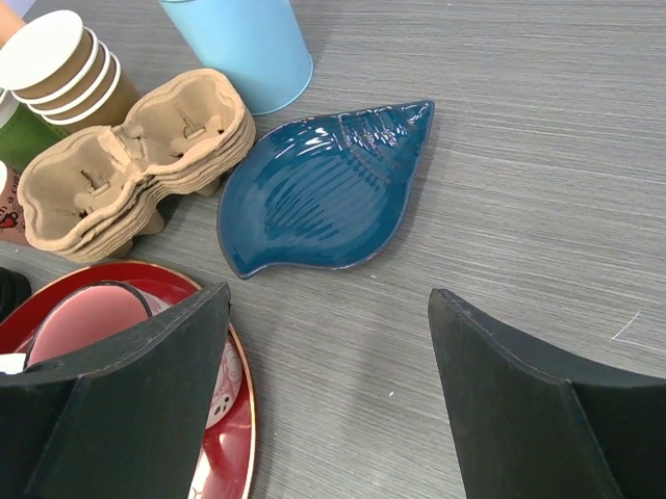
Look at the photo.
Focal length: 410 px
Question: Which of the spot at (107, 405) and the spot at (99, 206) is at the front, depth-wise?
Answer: the spot at (107, 405)

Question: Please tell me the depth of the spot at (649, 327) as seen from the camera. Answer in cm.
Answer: approx. 26.8 cm

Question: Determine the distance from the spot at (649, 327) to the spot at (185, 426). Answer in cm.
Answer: approx. 29.6 cm

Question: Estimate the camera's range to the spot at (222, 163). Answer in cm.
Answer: approx. 35.1 cm

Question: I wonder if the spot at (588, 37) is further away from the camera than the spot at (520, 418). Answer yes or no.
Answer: yes

